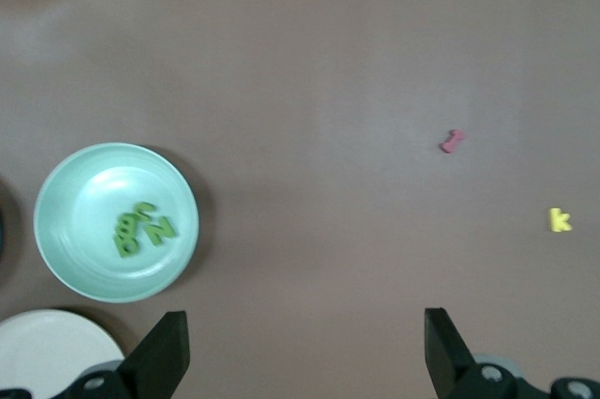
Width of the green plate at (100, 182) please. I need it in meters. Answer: 0.198 meters.
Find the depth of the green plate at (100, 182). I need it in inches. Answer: 20.3 inches.
